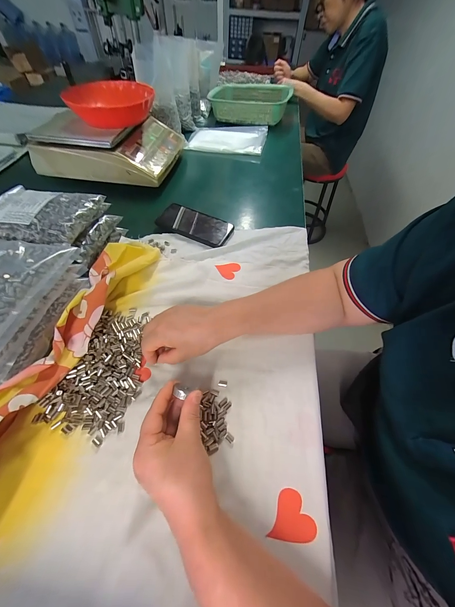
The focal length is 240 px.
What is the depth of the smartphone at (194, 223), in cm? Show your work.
Opposite edges: (160, 215), (228, 238)
True size parallel to the image plane ≈ 15.7 cm
Apparent size = √((228 - 160)² + (238 - 215)²) = 72 px
Distance = focal length × true size / apparent size = 240 × 15.7 / 72 = 52.3 cm
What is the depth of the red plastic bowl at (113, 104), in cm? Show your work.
Opposite edges: (60, 97), (154, 97)
True size parallel to the image plane ≈ 24.0 cm
Apparent size = 154 - 60 = 94 px
Distance = focal length × true size / apparent size = 240 × 24.0 / 94 = 61.3 cm
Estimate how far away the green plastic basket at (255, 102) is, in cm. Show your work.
Opposite edges: (207, 95), (291, 98)
True size parallel to the image plane ≈ 32.1 cm
Apparent size = √((291 - 207)² + (98 - 95)²) = 84 px
Distance = focal length × true size / apparent size = 240 × 32.1 / 84 = 91.7 cm
